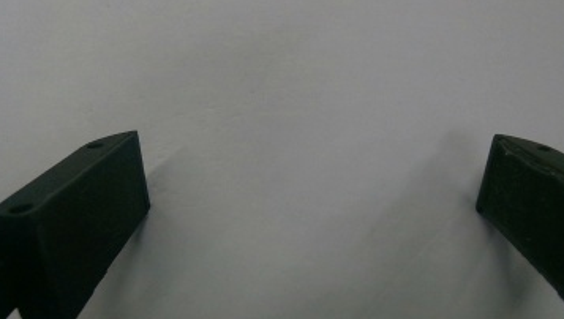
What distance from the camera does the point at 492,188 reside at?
8.2 cm

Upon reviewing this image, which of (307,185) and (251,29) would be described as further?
(251,29)

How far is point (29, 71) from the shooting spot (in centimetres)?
11.5

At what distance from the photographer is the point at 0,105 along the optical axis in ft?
0.363

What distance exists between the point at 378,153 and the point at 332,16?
56 millimetres

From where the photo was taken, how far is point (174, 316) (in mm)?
87

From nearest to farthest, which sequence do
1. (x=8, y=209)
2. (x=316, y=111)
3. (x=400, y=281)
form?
(x=8, y=209)
(x=400, y=281)
(x=316, y=111)

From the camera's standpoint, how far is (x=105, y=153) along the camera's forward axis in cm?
7.2

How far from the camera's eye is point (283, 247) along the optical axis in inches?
3.69

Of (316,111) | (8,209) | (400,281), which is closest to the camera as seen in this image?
(8,209)

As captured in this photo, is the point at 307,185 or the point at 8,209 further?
the point at 307,185

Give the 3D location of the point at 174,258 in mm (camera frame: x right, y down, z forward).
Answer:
(-29, 26, 92)

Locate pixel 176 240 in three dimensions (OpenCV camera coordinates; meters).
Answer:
(-0.029, 0.022, 0.094)

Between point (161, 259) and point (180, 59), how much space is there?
66 mm

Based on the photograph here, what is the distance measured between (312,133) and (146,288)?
6.3cm

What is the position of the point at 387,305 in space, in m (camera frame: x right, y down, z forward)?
(0.027, 0.038, 0.088)

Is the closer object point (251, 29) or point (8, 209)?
point (8, 209)

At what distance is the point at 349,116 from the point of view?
11.0 centimetres

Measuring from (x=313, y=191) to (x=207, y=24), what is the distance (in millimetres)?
73

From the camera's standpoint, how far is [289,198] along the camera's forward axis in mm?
99

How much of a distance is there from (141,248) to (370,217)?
0.208ft

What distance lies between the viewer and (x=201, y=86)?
114 millimetres

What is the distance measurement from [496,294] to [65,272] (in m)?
0.100
